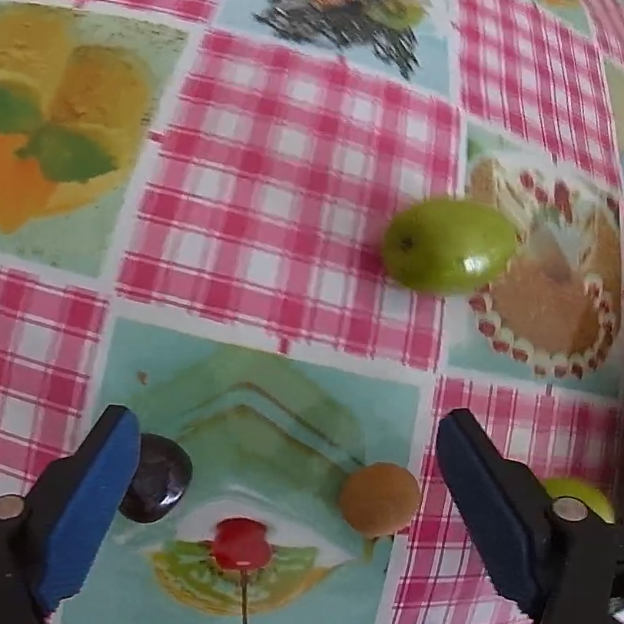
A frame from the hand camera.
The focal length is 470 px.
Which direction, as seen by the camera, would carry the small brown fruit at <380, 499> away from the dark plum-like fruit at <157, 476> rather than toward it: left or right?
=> right
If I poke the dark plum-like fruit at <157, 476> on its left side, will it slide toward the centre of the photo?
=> yes
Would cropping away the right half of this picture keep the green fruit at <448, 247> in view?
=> no
